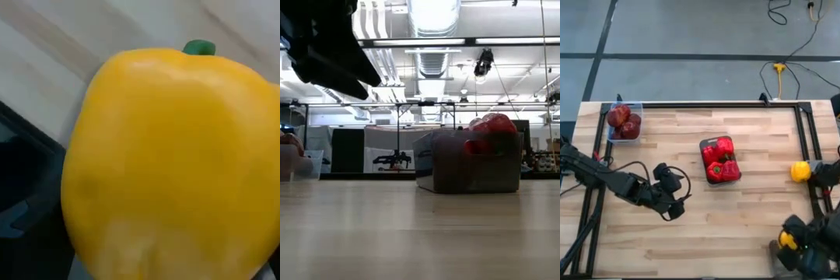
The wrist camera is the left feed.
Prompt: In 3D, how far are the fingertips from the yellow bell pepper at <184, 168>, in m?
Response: 0.048 m

